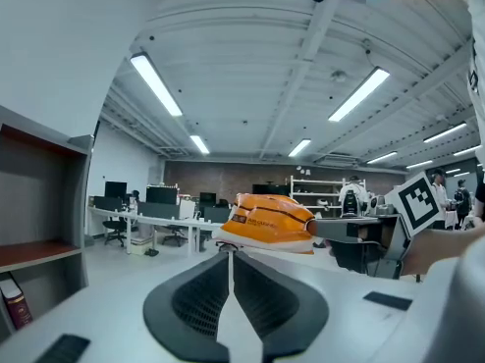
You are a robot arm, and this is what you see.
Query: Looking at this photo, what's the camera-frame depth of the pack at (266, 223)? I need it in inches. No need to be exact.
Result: 8in
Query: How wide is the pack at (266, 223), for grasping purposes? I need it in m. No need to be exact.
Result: 0.08m
